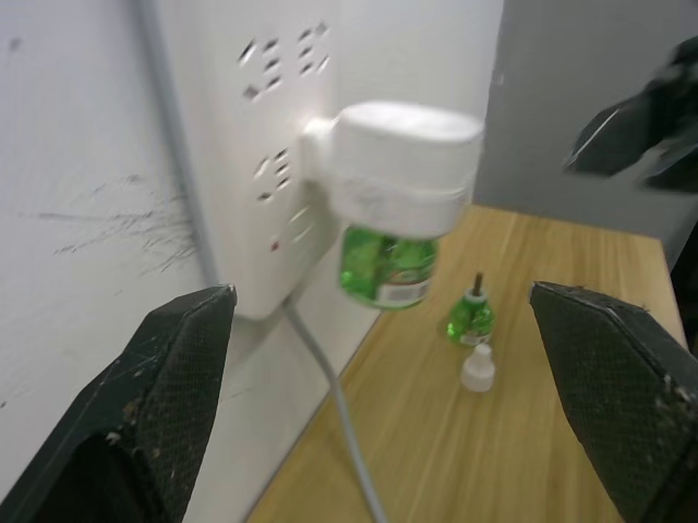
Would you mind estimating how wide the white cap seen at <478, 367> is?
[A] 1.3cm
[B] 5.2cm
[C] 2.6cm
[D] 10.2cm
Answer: C
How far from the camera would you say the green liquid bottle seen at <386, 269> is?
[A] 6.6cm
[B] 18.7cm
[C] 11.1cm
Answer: B
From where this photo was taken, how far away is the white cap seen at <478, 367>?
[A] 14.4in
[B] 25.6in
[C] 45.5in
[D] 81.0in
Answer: A
